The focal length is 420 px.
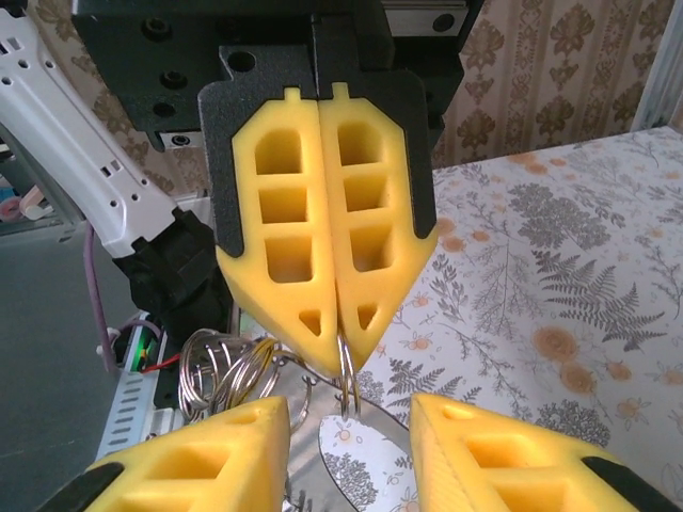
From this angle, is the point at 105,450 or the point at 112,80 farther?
the point at 105,450

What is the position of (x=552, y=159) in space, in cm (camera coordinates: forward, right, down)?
(65.3, 32.8, -15.2)

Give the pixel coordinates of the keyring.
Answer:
[228, 368]

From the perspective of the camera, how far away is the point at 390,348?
1.420 ft

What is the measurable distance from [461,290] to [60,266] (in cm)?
57.6

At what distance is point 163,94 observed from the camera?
0.11 meters

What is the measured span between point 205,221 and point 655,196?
64.3 centimetres

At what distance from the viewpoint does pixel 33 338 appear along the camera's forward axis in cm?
51.1

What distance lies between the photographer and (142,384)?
0.44 meters

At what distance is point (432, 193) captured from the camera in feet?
0.33

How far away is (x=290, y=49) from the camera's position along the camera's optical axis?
0.10m

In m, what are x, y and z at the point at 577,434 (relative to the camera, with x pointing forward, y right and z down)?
(0.344, 0.195, 0.150)

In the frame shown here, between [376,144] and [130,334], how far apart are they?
49.2 cm

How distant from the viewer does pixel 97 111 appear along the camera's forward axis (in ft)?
2.02

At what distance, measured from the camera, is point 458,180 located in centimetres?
64.5

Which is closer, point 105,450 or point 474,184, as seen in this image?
point 105,450

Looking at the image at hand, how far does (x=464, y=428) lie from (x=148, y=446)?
0.05 meters

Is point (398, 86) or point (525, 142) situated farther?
point (525, 142)
